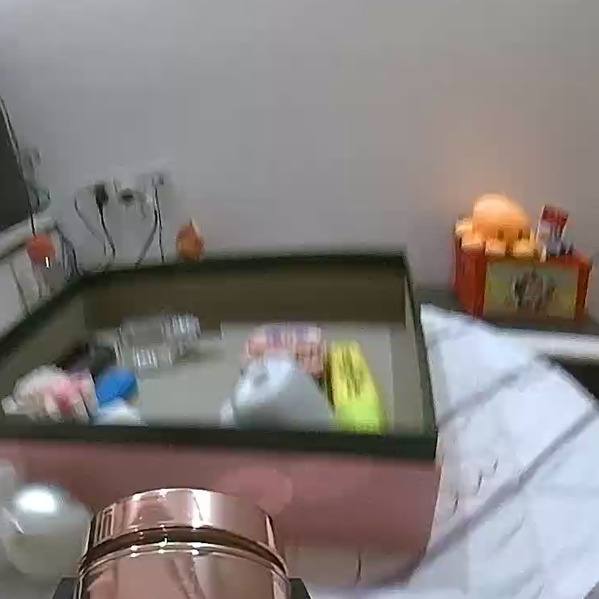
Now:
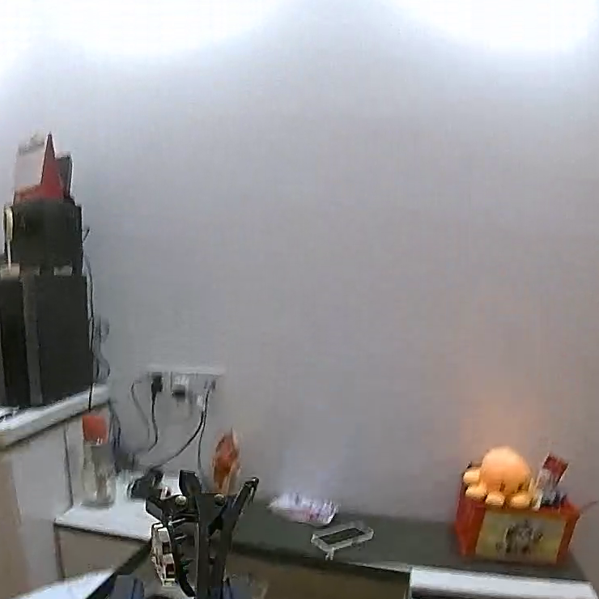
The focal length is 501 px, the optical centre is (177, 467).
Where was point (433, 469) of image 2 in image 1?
[420, 235]
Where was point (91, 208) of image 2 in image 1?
out of view
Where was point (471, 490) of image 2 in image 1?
[467, 242]
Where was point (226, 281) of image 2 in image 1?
[150, 73]
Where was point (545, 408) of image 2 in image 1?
[531, 157]
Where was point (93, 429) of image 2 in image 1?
[38, 250]
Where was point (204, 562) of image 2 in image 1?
moved
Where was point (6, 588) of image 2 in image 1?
out of view
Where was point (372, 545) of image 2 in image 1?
hidden
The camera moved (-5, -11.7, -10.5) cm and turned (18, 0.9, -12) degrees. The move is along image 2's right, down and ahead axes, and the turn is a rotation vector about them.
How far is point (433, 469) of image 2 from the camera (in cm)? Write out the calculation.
Same point in image 1: (420, 235)
Lens distortion: too large to triangulate
Depth: about 127.9 cm
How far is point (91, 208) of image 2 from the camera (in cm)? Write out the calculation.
Same point in image 1: out of view, so can't triangulate
Depth: about 139.1 cm
